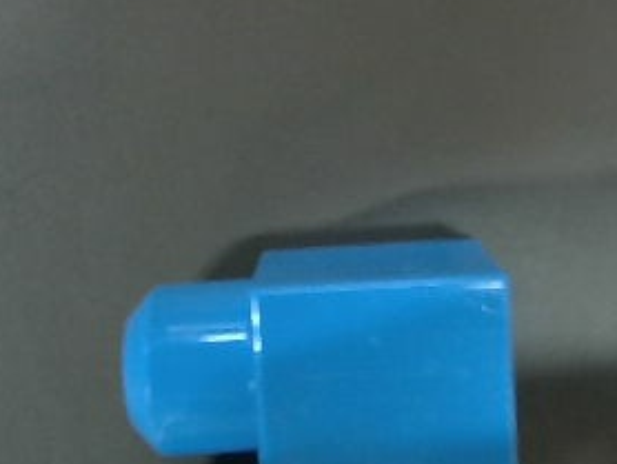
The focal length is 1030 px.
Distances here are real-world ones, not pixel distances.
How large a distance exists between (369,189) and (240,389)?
4.1 cm

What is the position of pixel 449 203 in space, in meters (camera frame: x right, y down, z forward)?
(0.024, -0.005, 0.174)

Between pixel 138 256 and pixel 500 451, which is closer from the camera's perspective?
pixel 500 451

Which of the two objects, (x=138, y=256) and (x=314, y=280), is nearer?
(x=314, y=280)

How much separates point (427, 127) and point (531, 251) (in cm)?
2.8

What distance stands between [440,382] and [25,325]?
73 mm

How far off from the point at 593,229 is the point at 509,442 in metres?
0.04

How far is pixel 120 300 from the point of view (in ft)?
0.58

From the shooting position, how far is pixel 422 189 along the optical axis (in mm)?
174

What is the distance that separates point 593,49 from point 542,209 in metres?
0.03

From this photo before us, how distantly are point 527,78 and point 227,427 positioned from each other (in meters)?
0.07

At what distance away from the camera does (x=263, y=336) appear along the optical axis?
151 mm

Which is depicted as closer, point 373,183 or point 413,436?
point 413,436

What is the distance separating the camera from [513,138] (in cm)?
17.1

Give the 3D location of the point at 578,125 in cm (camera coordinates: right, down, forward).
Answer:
(4.5, -1.8, 17.1)

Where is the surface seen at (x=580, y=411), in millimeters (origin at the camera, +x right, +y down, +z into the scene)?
(48, 31, 179)

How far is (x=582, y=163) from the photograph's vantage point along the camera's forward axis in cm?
17.2

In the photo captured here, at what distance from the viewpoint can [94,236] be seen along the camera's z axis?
0.576 feet

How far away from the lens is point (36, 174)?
174 mm

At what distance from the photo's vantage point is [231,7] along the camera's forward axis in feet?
0.55

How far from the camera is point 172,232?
0.18m
